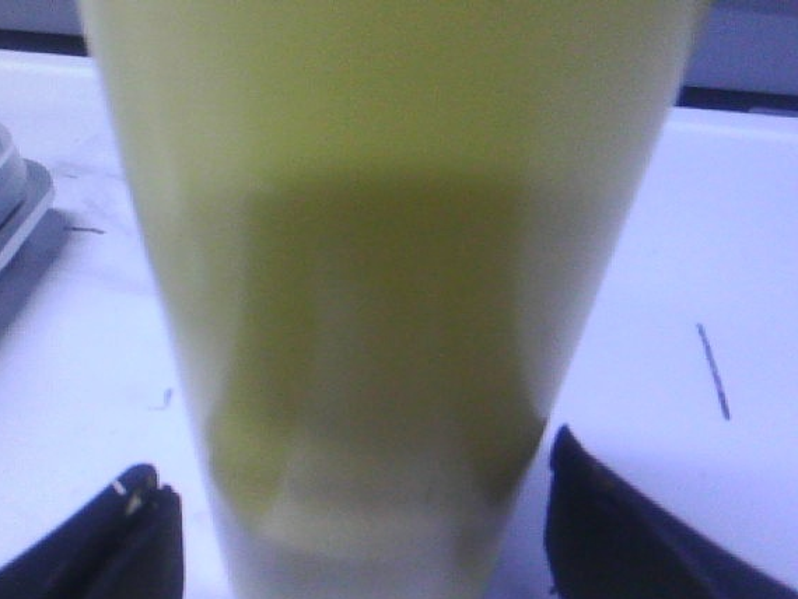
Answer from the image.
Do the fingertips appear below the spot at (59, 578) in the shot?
No.
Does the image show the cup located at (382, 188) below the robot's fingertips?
No.
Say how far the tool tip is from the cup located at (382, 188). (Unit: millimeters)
Around 65 millimeters, I'd say.
